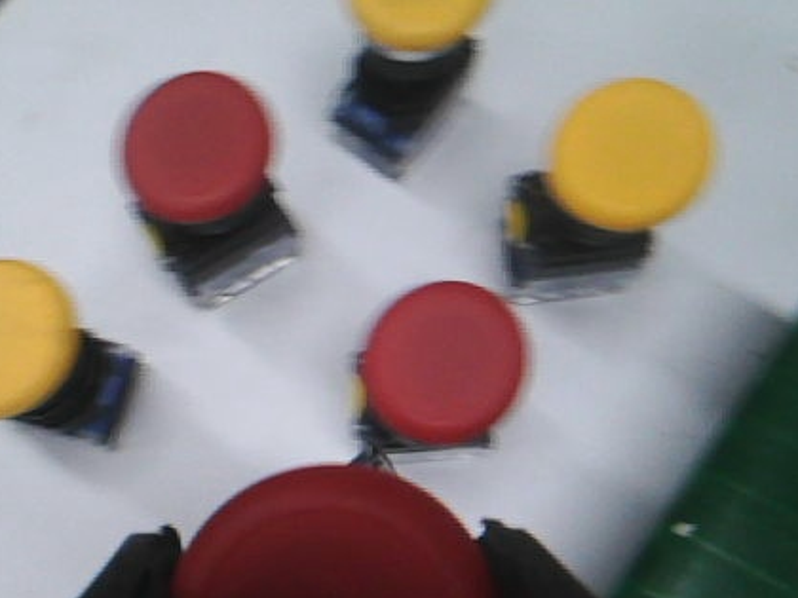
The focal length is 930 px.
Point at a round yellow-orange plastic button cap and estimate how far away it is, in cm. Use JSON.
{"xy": [420, 10], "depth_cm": 22.8}
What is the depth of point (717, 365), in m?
0.28
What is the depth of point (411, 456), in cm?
27.5
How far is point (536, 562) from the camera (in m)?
0.11
